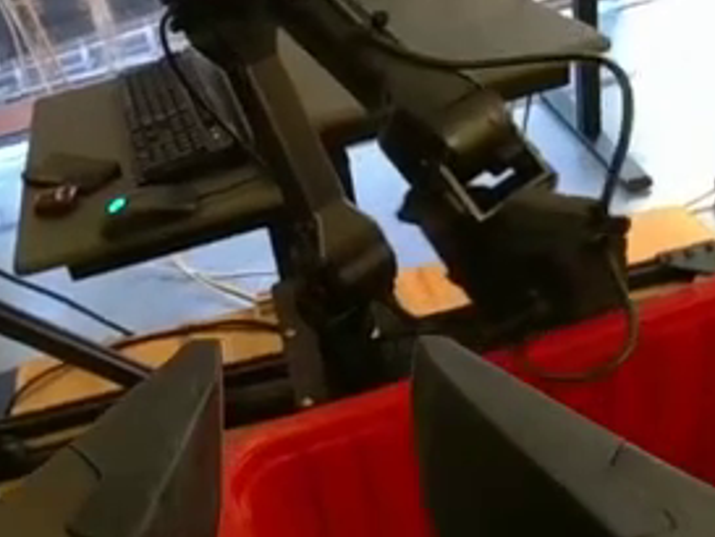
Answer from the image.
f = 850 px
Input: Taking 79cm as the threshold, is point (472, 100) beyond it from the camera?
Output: no
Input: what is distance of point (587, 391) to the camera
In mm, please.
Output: About 557mm from the camera.
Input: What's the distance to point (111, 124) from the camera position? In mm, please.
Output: Roughly 1301mm from the viewpoint.
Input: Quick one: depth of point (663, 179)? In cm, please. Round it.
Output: Maybe 281cm.
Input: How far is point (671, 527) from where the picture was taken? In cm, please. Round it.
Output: Approximately 7cm.
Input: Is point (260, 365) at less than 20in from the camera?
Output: no
